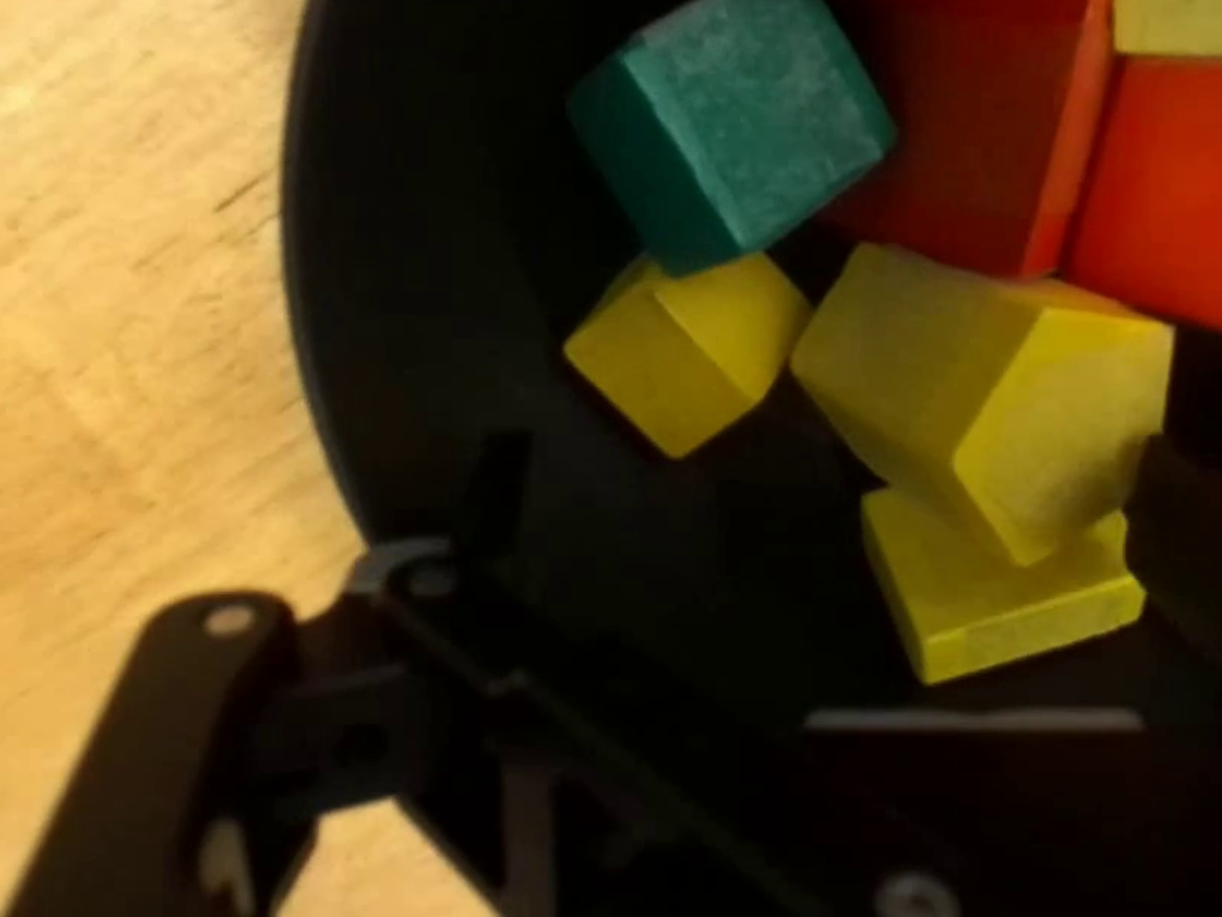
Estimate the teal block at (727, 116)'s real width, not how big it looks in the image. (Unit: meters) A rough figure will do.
Roughly 0.04 m
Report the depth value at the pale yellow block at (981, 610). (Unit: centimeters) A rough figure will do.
Roughly 17 cm
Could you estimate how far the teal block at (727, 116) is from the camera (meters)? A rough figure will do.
Roughly 0.15 m
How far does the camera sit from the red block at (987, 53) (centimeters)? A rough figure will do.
Roughly 15 cm
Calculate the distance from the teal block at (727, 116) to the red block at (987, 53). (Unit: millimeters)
Roughly 37 mm
